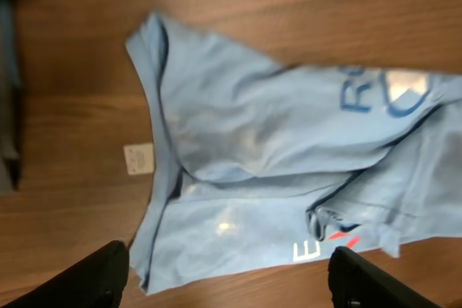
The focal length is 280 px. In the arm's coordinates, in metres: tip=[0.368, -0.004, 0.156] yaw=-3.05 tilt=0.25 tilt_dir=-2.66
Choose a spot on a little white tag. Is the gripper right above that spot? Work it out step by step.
Little white tag: at (140, 160)
Where the gripper would land: (187, 131)
Offset right in the image ≈ -0.042 m
Offset up in the image ≈ -0.024 m
Image right, in the arm's axes = (cos(yaw), sin(yaw)) = (cos(-3.05), sin(-3.05)) = (-0.996, -0.091)
Image up, in the arm's axes = (-sin(yaw), cos(yaw)) = (0.091, -0.996)
Move = offset right × image right + offset up × image up = -0.042 × (-0.996, -0.091) + (-0.024) × (0.091, -0.996) = (0.040, 0.028) m
Goal = tip + move = (0.368, -0.004) + (0.040, 0.028) = (0.408, 0.024) m
Distance to move = √(0.040² + 0.028²) = 0.049 m
Lined up (within 0.02 m)? 0.049 ≥ 0.02, so no
